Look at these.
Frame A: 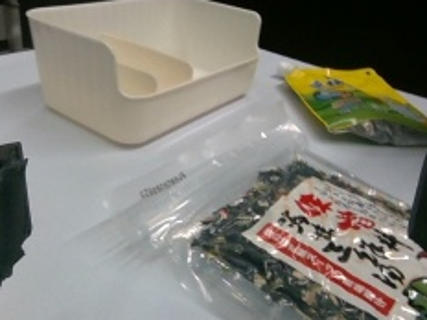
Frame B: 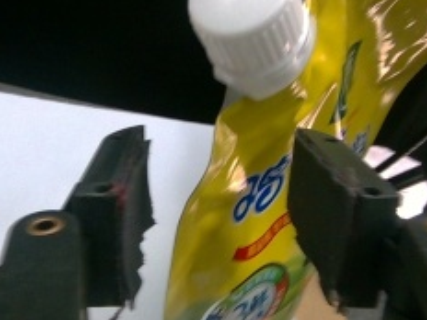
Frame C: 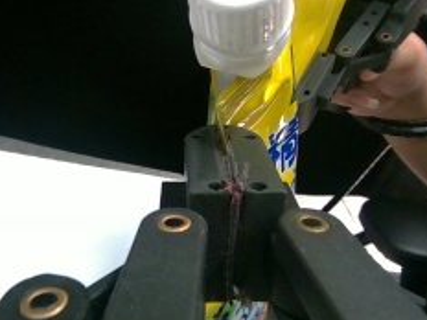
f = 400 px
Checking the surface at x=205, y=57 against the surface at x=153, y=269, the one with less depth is the surface at x=153, y=269.
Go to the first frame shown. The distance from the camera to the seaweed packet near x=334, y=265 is 22.7 centimetres.
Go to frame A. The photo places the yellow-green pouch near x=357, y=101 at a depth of 43.6 centimetres.
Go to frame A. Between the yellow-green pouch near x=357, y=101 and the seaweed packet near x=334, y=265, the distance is 25.6 centimetres.
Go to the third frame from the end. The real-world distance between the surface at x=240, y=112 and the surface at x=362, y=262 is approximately 24.1 centimetres.
